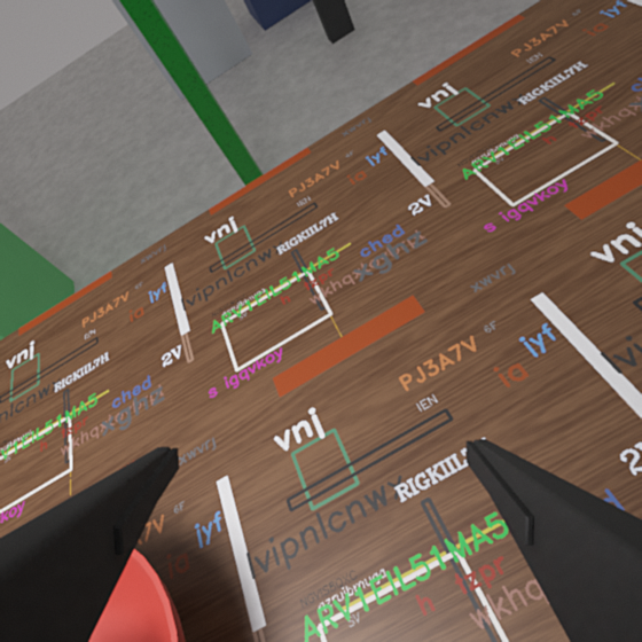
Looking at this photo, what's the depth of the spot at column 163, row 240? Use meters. roughly 0.493 meters
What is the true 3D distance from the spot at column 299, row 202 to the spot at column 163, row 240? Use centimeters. roughly 14.1 centimeters
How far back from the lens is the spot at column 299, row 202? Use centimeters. roughly 44.3 centimeters
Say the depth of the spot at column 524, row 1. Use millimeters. roughly 2089 millimeters
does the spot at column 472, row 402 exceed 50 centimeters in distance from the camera no
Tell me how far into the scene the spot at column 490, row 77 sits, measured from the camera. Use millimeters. roughly 433 millimeters
